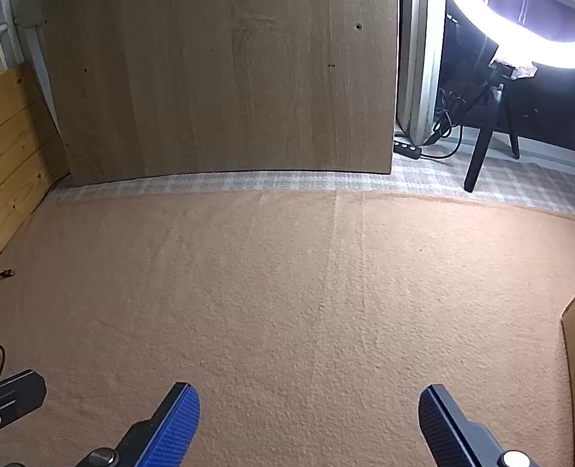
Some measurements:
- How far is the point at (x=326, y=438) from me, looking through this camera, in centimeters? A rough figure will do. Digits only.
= 21
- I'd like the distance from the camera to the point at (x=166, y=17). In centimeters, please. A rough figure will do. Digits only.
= 38
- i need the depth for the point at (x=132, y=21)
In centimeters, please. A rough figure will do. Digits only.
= 39
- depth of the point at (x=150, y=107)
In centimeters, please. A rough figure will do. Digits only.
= 46
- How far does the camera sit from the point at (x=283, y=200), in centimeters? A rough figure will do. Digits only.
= 43
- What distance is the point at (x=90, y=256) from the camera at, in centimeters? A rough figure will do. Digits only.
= 39
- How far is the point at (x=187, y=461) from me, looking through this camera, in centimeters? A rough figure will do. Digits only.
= 20
